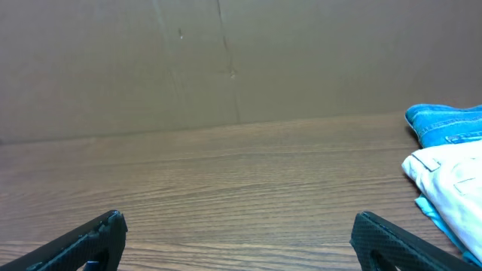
### To grab the cloth at pixel (442, 168), do I steer left or right?
right

### Along the approach axis only, how far from the fingertips to the cloth at pixel (442, 168) (cm)? A rough figure will do.
18 cm

